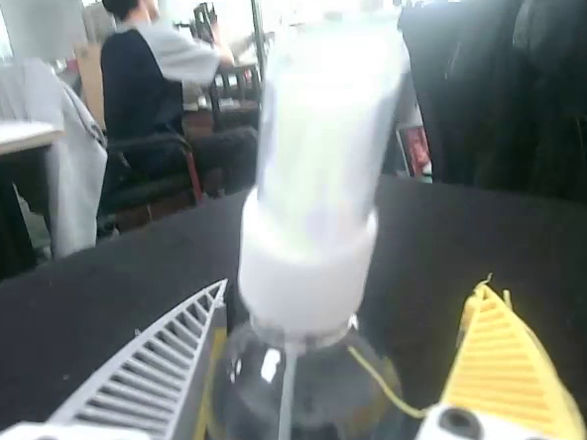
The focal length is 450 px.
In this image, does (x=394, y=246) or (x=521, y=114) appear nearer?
(x=394, y=246)

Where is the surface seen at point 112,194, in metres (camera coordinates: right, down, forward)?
(-0.584, -0.082, 1.435)

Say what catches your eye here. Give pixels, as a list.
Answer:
- held bottle [314, 195]

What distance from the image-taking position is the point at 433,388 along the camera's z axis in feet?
0.679

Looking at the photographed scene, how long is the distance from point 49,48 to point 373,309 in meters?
2.981

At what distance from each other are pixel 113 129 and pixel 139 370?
5.132 feet

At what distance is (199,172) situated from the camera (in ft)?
4.986

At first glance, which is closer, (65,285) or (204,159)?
(65,285)

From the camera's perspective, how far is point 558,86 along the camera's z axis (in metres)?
0.469

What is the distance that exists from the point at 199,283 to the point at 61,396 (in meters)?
0.101

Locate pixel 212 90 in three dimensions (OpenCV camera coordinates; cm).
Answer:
(-29.2, -46.8, 160.7)

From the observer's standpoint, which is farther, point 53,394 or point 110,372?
point 53,394

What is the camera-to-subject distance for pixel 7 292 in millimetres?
304

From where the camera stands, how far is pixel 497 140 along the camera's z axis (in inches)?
21.82

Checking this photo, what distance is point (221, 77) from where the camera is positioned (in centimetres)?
170.0

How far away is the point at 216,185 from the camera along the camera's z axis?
5.261ft

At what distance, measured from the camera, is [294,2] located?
2300 mm

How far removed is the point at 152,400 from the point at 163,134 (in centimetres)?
150.8
